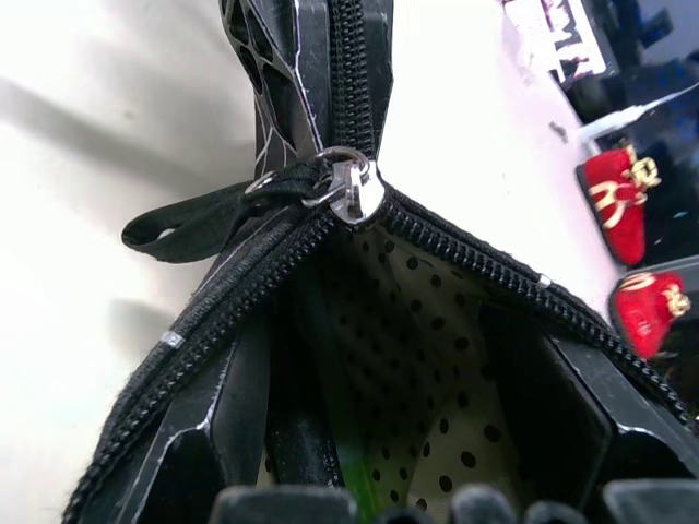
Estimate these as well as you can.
Of the surface at (x=72, y=122) and the surface at (x=227, y=335), which has the smaller depth?
Answer: The surface at (x=227, y=335)
Which one's nearer, the surface at (x=178, y=102) or the surface at (x=334, y=342)?
Answer: The surface at (x=334, y=342)
Report the depth value at the surface at (x=89, y=211). Use inches. A rough figure will do.
Answer: About 6 inches
I want to know how far the surface at (x=48, y=449) is from the camera. Use inches. A rough figure will do.
Answer: About 5 inches
Checking: how far is the surface at (x=222, y=349) from my camera right now in inches? A rough figure will do.
Answer: About 3 inches
